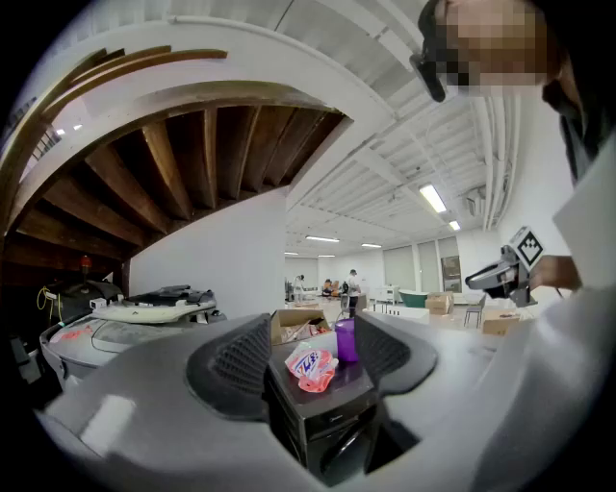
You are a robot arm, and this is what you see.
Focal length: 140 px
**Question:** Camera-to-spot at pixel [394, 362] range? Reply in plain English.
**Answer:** 62 millimeters.

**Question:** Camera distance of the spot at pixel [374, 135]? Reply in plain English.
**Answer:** It's 1015 millimeters away.

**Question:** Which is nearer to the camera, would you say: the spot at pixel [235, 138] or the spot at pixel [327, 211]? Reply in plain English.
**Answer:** Pretty sure it's the spot at pixel [235, 138].

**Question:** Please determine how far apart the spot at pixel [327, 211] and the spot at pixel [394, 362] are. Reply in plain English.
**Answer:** Roughly 3058 millimeters.

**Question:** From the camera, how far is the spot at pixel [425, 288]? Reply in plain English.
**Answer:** Depth: 4563 millimeters.

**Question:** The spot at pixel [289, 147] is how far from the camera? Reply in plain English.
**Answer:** Close to 1165 millimeters.

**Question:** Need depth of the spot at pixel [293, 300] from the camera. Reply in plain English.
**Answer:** Approximately 5497 millimeters.

